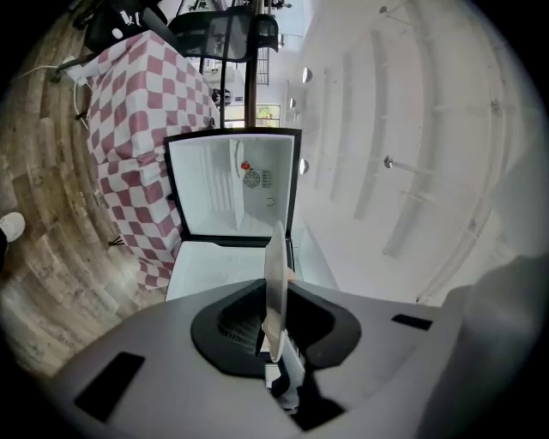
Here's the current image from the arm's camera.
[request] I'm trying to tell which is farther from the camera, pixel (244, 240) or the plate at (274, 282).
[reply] Pixel (244, 240)
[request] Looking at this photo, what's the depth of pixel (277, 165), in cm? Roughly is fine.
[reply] Approx. 58 centimetres
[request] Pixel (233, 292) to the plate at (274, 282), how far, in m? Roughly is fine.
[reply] Approx. 0.03 metres
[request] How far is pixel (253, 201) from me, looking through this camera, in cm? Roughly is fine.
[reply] Approx. 66 centimetres
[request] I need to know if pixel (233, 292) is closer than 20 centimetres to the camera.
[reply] Yes
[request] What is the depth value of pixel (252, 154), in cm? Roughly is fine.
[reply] Approx. 54 centimetres
